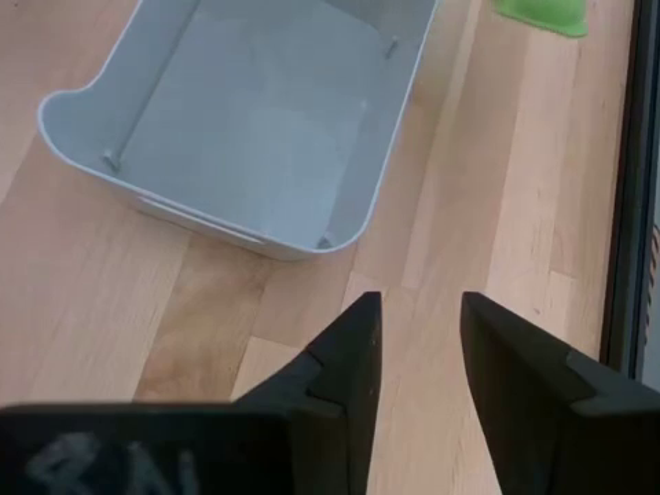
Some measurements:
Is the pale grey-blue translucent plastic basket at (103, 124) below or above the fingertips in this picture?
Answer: above
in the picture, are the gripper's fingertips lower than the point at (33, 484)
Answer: no
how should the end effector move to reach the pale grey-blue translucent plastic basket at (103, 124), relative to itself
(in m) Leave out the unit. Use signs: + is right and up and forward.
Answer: [-0.149, 0.035, 0.134]
